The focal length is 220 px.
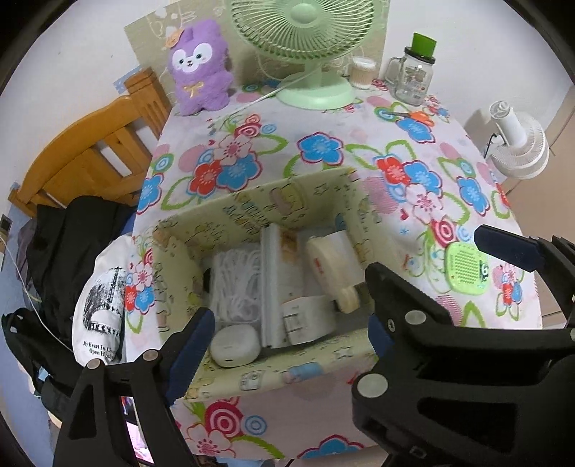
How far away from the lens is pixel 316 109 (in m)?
0.368

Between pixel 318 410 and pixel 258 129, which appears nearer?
pixel 318 410

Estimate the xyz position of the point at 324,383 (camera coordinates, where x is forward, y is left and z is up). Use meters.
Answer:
(0.209, -0.038, -0.145)

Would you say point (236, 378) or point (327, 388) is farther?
point (327, 388)

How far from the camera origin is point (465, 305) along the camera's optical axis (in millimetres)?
222

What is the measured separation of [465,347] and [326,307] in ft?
0.499

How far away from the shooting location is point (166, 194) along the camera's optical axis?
0.315m

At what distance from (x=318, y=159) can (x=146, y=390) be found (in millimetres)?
338

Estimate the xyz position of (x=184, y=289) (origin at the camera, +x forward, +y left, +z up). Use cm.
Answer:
(19.5, 10.2, -3.7)

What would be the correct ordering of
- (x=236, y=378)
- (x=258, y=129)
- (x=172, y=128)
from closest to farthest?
1. (x=236, y=378)
2. (x=258, y=129)
3. (x=172, y=128)

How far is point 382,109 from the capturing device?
1.208 ft

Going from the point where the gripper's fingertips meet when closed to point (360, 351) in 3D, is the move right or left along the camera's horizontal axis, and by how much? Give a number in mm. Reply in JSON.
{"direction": "right", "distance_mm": 48}

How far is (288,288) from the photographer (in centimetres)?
20.6

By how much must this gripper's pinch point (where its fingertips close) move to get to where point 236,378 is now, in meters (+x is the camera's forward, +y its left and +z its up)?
(0.006, 0.038, -0.057)

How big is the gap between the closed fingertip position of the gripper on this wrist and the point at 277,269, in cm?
7.9

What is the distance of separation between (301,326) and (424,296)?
129 millimetres

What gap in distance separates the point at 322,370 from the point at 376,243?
108 millimetres

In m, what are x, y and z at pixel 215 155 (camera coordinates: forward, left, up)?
(0.336, 0.127, 0.164)

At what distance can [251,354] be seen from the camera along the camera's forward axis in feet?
0.613

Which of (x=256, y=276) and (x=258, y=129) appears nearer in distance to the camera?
(x=256, y=276)

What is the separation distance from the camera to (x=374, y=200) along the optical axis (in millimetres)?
285

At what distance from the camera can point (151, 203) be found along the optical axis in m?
0.311

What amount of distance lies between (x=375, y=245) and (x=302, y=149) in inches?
8.78

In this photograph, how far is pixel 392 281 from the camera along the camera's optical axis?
82 mm

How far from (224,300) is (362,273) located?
140mm

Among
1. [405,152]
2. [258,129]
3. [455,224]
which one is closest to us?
[455,224]

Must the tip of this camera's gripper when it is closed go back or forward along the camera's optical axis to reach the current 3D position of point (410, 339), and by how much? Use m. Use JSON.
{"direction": "back", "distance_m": 0.074}
